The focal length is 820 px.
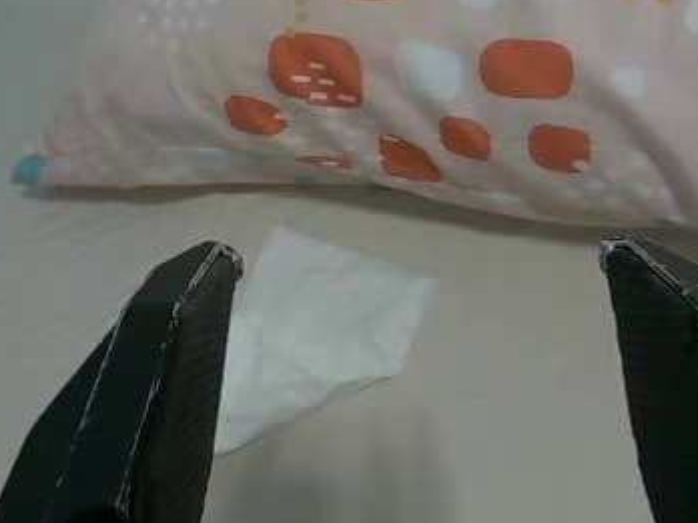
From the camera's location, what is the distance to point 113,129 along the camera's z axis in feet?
1.378

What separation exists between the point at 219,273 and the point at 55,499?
0.041m

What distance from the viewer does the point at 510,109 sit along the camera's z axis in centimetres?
31.7

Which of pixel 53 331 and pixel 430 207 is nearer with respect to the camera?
pixel 430 207

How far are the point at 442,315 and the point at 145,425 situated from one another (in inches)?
12.61

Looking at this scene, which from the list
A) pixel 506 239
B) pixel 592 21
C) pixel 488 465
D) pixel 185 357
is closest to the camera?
pixel 185 357

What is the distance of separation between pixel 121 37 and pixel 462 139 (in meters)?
0.182

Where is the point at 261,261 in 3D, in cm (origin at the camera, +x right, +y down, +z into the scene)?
(-4.5, -0.1, 42.8)

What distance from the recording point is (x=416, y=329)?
38.9cm

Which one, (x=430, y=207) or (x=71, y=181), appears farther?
(x=71, y=181)

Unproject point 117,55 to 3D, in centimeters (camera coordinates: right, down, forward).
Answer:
(-11.5, -10.3, 40.0)

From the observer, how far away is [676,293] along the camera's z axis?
9.0 centimetres

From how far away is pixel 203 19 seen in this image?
14.59 inches

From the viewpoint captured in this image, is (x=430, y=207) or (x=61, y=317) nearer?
(x=430, y=207)

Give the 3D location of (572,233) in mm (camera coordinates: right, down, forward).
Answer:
(107, -14, 389)

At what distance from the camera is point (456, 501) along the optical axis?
13.85 inches

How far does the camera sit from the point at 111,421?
0.076 meters

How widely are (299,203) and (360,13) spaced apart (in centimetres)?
12.9

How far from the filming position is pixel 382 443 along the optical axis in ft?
1.217

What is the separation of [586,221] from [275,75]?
0.491ft

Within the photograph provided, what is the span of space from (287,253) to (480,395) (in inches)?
4.85

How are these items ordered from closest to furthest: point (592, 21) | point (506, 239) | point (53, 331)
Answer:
point (592, 21) < point (506, 239) < point (53, 331)

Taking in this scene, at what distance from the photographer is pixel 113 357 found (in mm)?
83
